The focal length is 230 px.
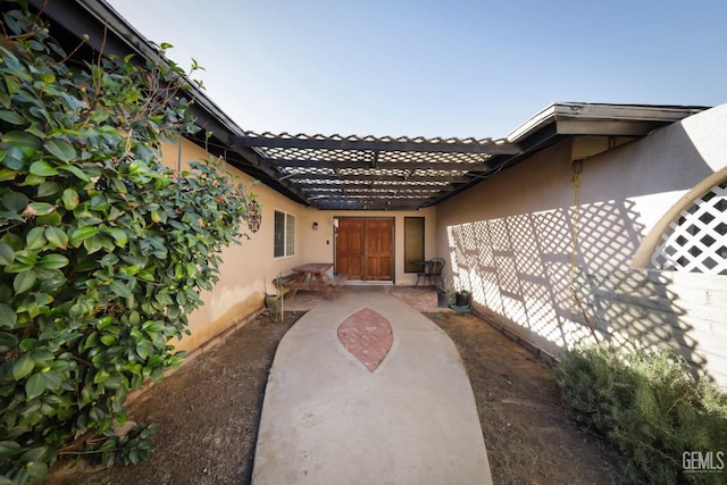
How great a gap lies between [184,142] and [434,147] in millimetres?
3096

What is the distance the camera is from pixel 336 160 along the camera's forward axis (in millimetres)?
3520

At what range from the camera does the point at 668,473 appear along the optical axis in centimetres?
146

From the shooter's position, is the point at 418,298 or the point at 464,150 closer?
the point at 464,150

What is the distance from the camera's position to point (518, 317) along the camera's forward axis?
12.2 feet

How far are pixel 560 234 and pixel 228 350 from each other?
4.73 m

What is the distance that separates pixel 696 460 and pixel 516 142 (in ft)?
10.0

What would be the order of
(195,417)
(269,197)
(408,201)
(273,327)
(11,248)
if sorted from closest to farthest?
(11,248), (195,417), (273,327), (269,197), (408,201)

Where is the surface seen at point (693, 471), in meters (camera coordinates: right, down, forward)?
(1.96, 1.36, 1.39)

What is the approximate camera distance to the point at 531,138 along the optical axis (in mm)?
2838

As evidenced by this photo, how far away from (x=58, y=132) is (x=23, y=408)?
1045mm

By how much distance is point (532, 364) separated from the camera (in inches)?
118

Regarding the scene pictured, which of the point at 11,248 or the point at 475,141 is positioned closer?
the point at 11,248

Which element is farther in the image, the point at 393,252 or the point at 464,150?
the point at 393,252

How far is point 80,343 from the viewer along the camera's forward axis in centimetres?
106

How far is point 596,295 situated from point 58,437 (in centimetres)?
435

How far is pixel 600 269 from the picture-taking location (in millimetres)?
2568

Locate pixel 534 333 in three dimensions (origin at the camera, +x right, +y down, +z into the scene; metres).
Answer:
(2.47, 1.31, 3.37)

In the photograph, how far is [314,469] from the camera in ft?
5.44

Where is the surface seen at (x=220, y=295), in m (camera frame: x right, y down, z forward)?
(-2.22, 0.83, 3.64)

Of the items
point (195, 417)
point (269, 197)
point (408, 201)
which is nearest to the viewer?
point (195, 417)

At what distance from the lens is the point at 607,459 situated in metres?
1.75

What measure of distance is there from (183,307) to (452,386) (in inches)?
100
